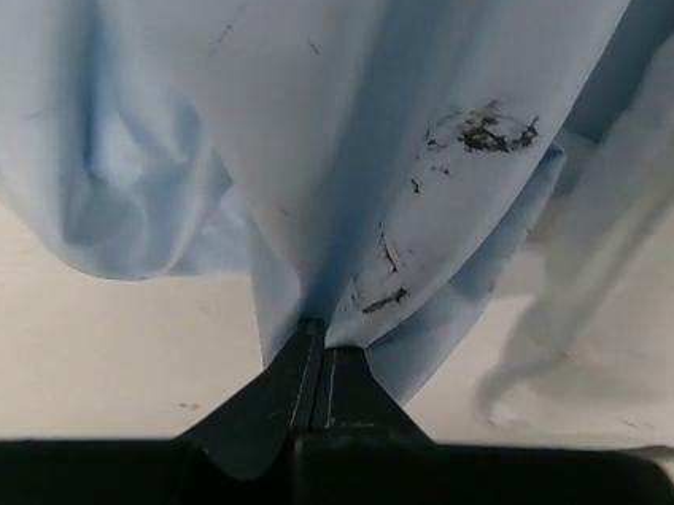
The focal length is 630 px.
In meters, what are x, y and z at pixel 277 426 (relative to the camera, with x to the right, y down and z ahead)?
(-0.008, 0.024, 0.084)

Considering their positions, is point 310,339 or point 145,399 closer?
point 310,339

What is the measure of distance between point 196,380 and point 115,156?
12.1 cm

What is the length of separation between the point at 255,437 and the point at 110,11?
5.53 inches

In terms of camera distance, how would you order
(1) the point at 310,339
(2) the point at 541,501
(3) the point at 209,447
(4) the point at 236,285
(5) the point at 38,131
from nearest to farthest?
(2) the point at 541,501 < (3) the point at 209,447 < (1) the point at 310,339 < (5) the point at 38,131 < (4) the point at 236,285

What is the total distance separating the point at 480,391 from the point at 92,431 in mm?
190

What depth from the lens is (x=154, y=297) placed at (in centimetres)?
24.5

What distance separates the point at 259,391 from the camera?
0.098 m

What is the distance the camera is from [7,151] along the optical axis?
0.183 metres

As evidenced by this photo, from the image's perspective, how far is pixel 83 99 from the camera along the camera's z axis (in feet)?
0.606

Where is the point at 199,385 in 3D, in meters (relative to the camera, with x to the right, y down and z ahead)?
(-0.062, 0.060, 0.280)

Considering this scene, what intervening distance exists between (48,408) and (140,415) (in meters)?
0.039

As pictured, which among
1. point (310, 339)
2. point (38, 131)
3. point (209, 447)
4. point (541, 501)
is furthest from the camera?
point (38, 131)

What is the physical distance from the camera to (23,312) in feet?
0.781

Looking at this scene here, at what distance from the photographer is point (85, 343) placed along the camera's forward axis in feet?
0.831

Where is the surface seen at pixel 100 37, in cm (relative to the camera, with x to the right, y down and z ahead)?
(-6.7, -6.1, 17.8)

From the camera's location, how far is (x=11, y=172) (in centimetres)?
18.7

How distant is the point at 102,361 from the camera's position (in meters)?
0.260

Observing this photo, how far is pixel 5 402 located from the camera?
10.40 inches

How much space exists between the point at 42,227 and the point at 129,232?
0.026 m

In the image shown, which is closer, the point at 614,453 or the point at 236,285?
the point at 614,453

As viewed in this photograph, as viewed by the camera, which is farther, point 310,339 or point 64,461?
point 310,339
